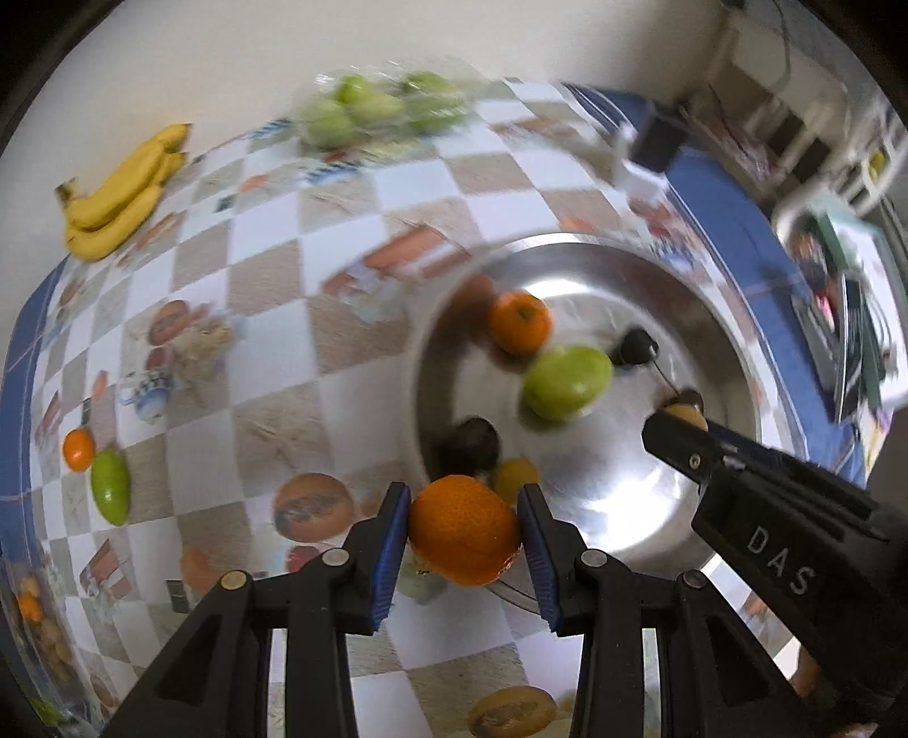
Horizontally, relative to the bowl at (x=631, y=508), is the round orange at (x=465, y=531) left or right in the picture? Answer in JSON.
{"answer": "left"}
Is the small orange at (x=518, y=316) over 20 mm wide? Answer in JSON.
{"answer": true}
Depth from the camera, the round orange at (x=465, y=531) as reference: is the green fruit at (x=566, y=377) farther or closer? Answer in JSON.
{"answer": "farther"}
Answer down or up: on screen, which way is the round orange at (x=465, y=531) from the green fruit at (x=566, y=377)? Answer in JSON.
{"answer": "down"}
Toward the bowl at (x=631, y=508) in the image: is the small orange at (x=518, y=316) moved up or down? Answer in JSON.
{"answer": "down"}
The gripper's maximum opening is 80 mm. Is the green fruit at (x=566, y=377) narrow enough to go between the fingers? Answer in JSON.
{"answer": true}
